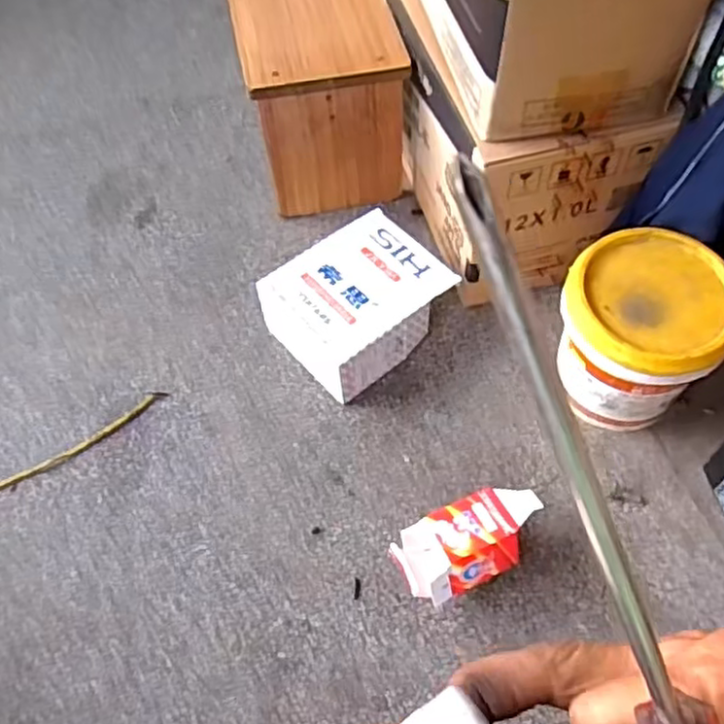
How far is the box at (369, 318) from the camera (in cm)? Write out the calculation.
Endpoints: (413, 237), (293, 358)
Physical size ≈ 21.2 cm
Size in pixels = sqrt((413 - 293)^2 + (358 - 237)^2) = 170 px
Focal length ≈ 700 px
Depth = focal length * physical size / size in pixels = 700 * 21.2 / 170 = 87.3 cm
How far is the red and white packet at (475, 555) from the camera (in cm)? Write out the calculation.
Endpoints: (404, 577), (543, 504)
Physical size ≈ 16.3 cm
Size in pixels = sqrt((543 - 404)^2 + (577 - 504)^2) = 157 px
Depth = focal length * physical size / size in pixels = 700 * 16.3 / 157 = 72.7 cm
